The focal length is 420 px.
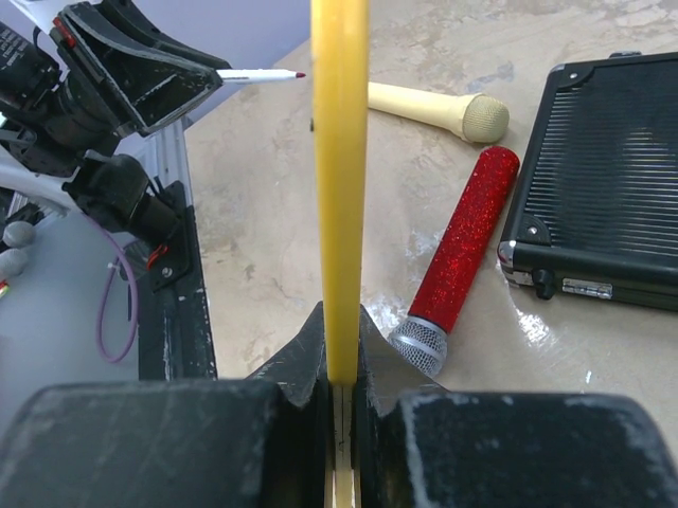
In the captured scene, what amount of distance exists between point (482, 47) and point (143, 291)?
1.835 feet

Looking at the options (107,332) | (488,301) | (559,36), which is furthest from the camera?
(107,332)

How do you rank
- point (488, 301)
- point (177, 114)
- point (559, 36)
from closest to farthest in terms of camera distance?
point (177, 114) < point (488, 301) < point (559, 36)

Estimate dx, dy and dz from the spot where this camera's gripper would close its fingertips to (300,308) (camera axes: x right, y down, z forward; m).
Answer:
(-0.050, 0.034, 0.307)

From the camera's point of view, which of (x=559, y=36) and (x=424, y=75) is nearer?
(x=559, y=36)

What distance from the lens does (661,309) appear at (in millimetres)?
298

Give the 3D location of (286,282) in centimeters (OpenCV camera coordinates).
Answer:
(-7.1, 2.5, 48.4)

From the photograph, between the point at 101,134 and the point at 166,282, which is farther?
the point at 166,282

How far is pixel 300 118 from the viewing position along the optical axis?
0.623m

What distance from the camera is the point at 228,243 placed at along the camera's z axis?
563 mm

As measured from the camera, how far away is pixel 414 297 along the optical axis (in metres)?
0.361

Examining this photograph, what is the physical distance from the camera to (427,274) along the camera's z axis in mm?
364

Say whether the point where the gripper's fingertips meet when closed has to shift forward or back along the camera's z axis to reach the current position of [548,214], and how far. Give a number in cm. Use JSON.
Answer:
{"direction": "forward", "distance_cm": 16.2}

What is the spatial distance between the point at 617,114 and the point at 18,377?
0.833m

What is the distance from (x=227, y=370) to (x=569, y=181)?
384 mm

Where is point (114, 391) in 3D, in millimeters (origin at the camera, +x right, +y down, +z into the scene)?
(-19, 11, 34)

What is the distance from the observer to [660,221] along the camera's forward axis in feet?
0.896

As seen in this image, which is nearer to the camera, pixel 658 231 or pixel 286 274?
pixel 658 231

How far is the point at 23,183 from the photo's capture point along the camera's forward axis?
19.69 inches

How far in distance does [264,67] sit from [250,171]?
26.7 centimetres

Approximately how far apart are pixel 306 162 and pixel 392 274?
23.1 cm

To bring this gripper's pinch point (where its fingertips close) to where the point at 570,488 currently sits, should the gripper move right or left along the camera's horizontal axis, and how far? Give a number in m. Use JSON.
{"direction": "right", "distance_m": 0.017}

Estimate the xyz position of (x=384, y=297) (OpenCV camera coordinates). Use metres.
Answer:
(0.036, 0.037, 0.415)

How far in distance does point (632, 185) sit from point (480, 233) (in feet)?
0.378

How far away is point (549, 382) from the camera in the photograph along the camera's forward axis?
314 millimetres

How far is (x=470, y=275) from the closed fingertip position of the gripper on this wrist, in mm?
234

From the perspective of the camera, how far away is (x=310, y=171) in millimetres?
555
